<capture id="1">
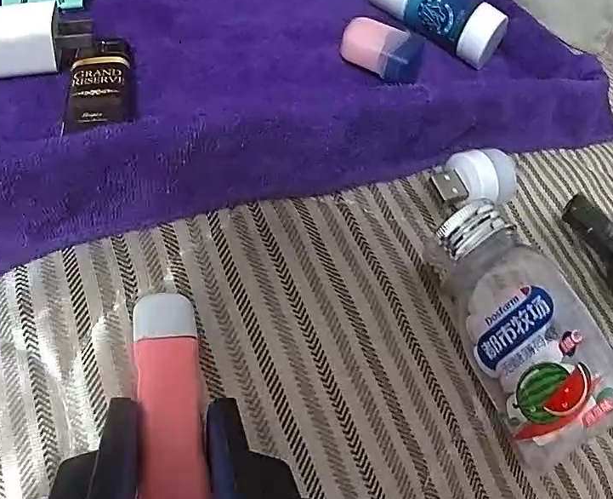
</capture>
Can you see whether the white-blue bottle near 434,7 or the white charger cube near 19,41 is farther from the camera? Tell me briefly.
Looks like the white-blue bottle.
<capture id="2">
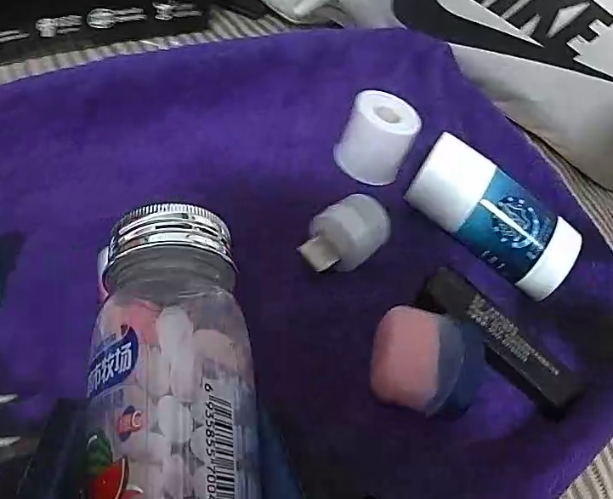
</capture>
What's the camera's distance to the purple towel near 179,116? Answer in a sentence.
Its depth is about 0.208 meters.
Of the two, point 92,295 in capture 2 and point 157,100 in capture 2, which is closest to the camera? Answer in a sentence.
Point 92,295 in capture 2 is in front.
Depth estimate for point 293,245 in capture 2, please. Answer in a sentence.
Point 293,245 in capture 2 sits about 0.198 meters away.
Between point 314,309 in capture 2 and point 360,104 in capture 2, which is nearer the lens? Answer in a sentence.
That's point 314,309 in capture 2.
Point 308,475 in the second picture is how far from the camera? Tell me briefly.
Estimated at 0.089 meters.
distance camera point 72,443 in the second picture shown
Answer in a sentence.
I'd estimate 0.087 meters.
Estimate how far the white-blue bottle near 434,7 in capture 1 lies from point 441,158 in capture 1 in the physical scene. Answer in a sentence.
It comes to 0.103 meters.
